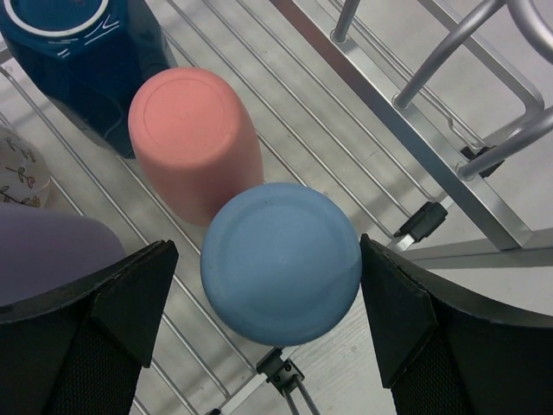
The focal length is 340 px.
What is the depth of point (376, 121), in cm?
32.8
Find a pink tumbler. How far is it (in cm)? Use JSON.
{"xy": [191, 125], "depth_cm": 15.4}
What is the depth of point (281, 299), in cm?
11.8
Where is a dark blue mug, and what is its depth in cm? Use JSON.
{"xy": [89, 52], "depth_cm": 15.7}
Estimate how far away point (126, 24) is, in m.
0.163
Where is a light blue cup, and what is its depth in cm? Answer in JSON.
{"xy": [281, 264], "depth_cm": 12.1}
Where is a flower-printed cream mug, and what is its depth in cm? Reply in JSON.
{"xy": [23, 169], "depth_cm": 21.7}
